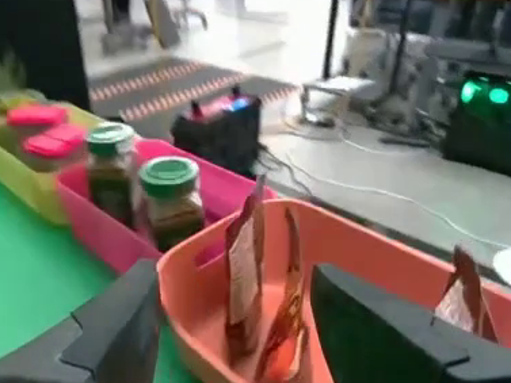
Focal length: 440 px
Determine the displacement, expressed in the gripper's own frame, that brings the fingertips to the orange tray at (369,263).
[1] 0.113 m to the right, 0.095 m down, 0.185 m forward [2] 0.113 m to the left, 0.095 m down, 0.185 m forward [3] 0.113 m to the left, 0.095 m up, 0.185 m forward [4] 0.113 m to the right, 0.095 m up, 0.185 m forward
1
